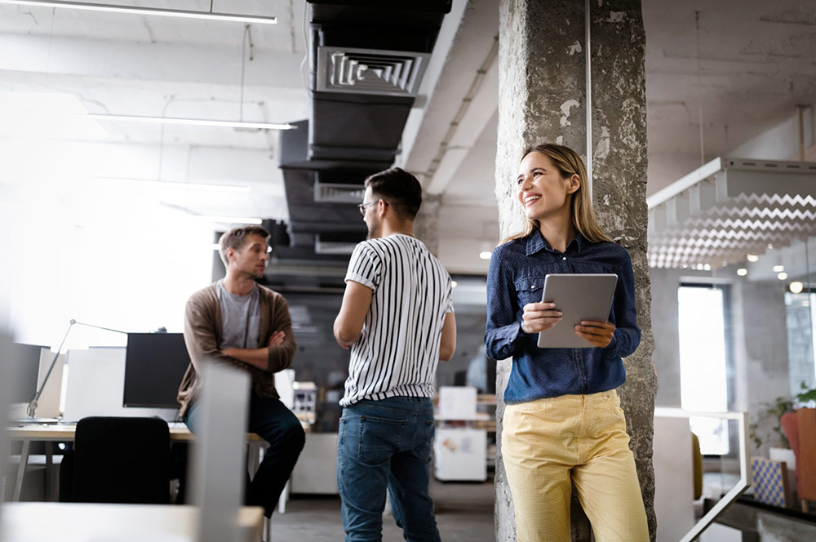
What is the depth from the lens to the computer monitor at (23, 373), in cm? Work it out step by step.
Edges: (27, 344), (20, 403)
Real size across the view ~ 36.1 cm
Size in pixels = sqrt((27 - 20)**2 + (403 - 344)**2) = 59 px
Focal length ~ 690 px
Distance = focal length * real size / size in pixels = 690 * 36.1 / 59 = 422.2 cm
